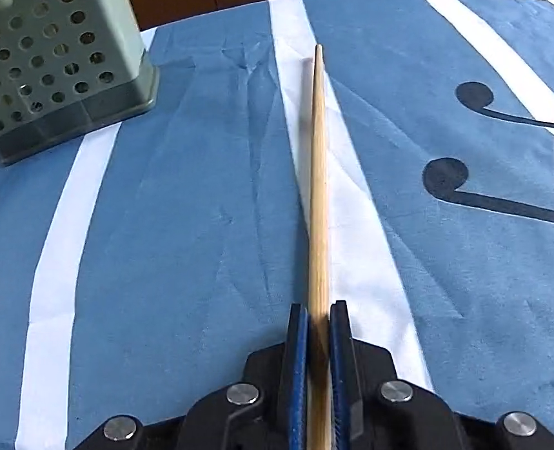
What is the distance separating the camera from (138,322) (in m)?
0.146

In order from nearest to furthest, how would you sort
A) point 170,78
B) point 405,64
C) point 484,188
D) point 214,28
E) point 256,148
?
1. point 484,188
2. point 256,148
3. point 405,64
4. point 170,78
5. point 214,28

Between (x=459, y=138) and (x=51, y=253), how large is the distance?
0.209m

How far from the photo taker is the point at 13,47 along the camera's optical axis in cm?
17.9

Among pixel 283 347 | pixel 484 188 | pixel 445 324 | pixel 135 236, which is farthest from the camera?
pixel 135 236

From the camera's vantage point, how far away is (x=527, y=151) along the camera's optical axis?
0.527 feet

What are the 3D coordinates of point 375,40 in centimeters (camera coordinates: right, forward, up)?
(6.4, 24.3, 12.5)

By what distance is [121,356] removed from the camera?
139mm

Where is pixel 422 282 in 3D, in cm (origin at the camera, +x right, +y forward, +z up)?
(5.1, 13.4, -2.1)

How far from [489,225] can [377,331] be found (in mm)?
63

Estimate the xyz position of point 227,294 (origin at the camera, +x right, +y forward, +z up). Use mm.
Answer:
(-19, 147, -26)

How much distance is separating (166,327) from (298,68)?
172 mm

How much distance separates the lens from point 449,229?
0.144 metres

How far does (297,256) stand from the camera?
0.151 m

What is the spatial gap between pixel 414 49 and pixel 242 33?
130 mm

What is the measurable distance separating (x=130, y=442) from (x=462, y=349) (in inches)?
4.04

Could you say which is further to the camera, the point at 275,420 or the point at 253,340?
the point at 253,340

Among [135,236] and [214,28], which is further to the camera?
[214,28]

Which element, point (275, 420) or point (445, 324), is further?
point (445, 324)

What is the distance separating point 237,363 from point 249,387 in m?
0.049

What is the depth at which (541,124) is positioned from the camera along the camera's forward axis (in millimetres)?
170

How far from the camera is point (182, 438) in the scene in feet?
0.220

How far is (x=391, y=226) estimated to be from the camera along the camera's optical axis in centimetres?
15.1
